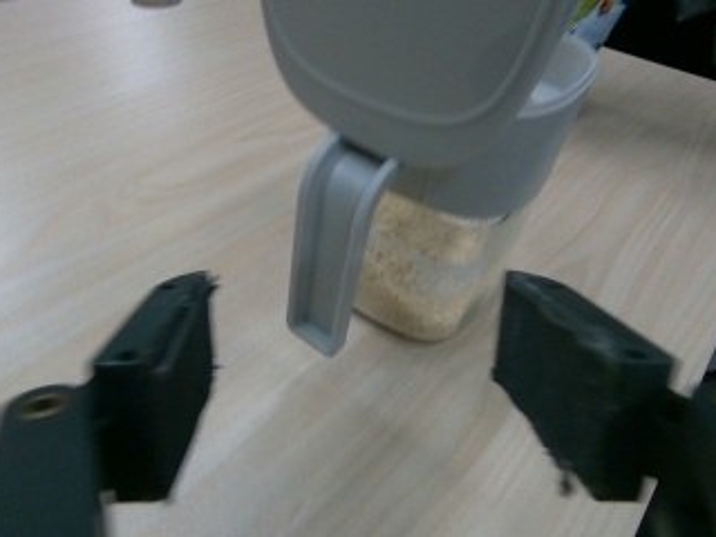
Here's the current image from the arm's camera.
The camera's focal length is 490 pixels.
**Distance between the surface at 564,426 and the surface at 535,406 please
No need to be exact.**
Around 1 cm

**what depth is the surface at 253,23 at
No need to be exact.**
Around 44 cm

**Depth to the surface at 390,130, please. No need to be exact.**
Around 12 cm

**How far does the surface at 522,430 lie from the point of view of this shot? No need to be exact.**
Around 18 cm

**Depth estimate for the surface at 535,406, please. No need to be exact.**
Around 9 cm

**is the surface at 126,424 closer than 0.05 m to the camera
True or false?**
False

